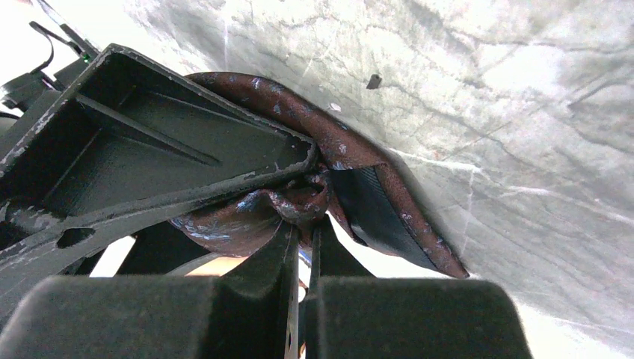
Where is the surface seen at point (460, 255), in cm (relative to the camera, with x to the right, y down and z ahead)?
(4.8, 2.7, 11.4)

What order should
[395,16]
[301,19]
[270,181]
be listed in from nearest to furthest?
[395,16] → [301,19] → [270,181]

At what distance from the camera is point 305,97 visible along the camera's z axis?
114 millimetres

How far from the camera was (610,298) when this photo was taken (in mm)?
75

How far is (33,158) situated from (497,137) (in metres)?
0.128

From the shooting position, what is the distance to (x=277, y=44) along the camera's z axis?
0.334ft

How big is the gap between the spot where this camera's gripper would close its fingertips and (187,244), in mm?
65

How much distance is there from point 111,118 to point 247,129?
45 millimetres

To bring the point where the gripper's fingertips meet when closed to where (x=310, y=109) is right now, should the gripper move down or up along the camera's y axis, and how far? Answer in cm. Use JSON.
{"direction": "up", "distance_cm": 4.2}

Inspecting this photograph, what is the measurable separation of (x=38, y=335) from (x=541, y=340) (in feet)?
0.469

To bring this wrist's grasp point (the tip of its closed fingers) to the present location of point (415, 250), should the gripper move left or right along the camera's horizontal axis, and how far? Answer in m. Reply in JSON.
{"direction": "right", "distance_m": 0.039}

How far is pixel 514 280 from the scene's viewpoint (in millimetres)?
101

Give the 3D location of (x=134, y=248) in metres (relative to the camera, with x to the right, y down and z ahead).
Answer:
(-0.093, 0.035, 0.160)

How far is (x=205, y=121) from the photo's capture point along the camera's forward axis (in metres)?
0.122

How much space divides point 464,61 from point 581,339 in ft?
0.312

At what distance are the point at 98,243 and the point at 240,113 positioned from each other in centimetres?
6.4

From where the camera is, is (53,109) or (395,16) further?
(53,109)

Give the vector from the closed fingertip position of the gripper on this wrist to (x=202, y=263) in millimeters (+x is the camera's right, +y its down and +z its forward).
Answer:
(-56, 25, 15)

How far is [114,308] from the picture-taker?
0.102 feet

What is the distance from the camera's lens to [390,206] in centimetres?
10.8

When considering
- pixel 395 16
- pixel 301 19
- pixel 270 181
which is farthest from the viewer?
pixel 270 181

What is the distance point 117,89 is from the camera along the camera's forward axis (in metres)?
0.118

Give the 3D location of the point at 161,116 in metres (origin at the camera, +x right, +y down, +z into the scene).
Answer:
(-0.061, -0.023, 0.121)

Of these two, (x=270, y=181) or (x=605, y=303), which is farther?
(x=270, y=181)

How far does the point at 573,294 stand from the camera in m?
0.084

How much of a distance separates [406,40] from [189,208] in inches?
3.41

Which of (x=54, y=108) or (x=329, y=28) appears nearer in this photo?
(x=329, y=28)
